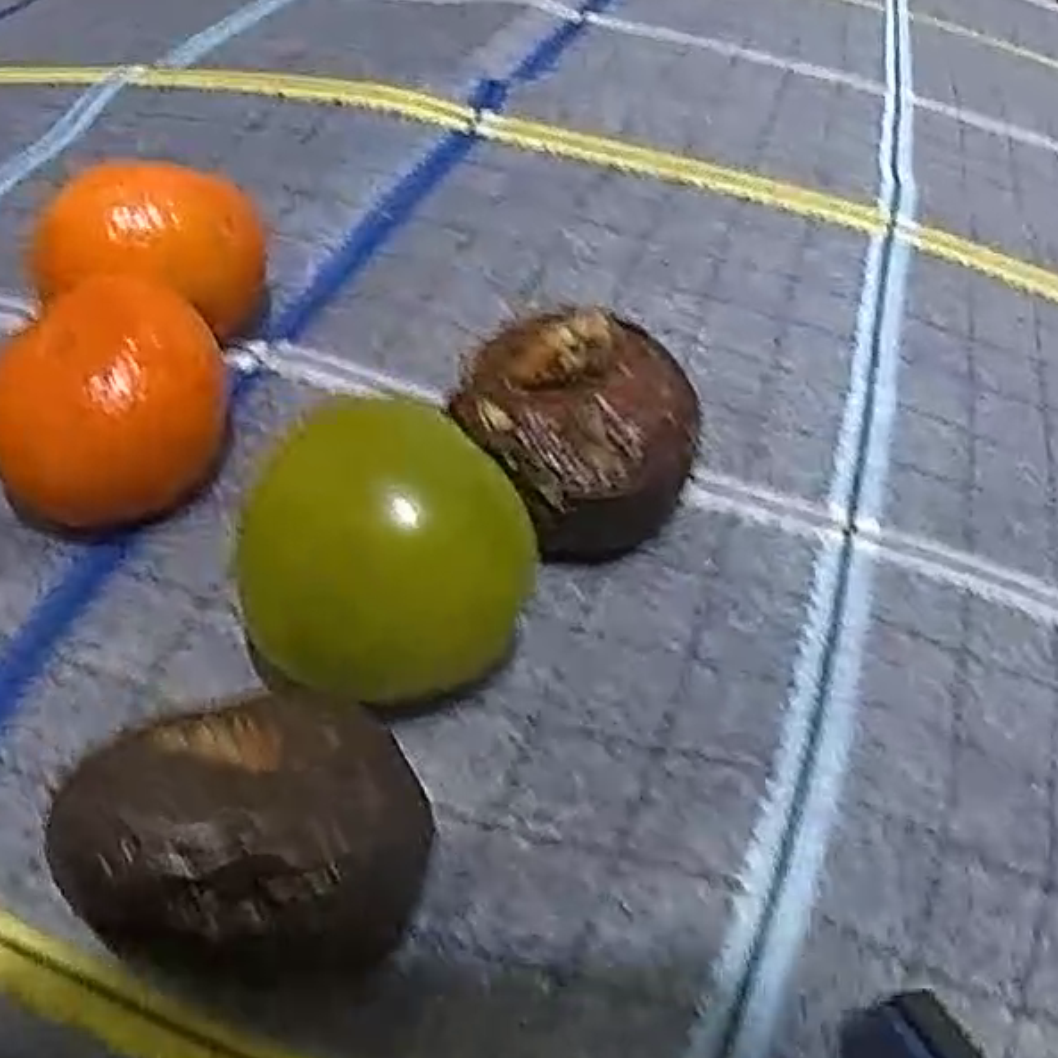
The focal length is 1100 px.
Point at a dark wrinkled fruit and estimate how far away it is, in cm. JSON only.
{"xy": [259, 832], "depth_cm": 9.9}
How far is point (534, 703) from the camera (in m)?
0.141
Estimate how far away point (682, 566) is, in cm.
15.6
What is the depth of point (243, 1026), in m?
0.115
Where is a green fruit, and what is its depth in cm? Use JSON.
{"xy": [388, 550], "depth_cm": 12.0}
